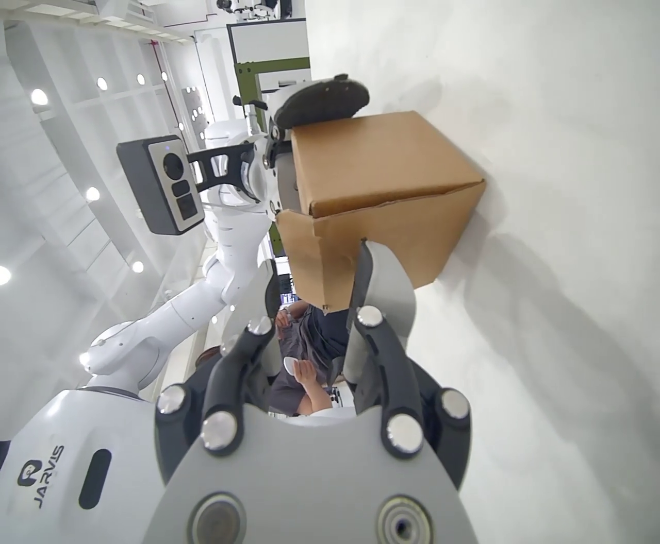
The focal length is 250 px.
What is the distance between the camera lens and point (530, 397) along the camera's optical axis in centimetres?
10.2

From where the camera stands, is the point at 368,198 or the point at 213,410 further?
the point at 368,198

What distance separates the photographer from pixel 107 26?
432.9 centimetres

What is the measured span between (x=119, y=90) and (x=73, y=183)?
2488 mm

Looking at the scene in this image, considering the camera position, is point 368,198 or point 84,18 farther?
point 84,18

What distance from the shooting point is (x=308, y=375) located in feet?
3.074

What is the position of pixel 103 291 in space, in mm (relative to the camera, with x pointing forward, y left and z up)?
(4177, 3849, -478)

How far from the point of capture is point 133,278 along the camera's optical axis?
191.72 inches

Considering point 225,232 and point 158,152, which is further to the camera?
point 225,232

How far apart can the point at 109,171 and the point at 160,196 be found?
6185mm

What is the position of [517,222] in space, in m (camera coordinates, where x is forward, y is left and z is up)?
(0.095, -0.079, 0.017)

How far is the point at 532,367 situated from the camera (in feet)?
0.323

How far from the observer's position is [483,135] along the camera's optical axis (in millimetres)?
103

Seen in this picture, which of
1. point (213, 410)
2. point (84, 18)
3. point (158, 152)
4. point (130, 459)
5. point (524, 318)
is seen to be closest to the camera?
point (213, 410)

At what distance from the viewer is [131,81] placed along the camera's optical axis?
5162mm

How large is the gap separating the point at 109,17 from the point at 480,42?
6.845 m

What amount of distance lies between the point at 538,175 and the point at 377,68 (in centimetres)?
17.0

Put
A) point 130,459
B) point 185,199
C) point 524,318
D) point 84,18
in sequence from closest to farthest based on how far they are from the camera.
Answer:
1. point 524,318
2. point 185,199
3. point 130,459
4. point 84,18

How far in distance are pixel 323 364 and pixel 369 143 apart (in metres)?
0.927

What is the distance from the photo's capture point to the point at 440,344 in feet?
0.590

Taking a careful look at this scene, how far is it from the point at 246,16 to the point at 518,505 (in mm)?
5751

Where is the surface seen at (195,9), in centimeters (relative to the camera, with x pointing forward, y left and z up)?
(494.2, 278.5, 566.7)

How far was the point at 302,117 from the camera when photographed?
0.424ft
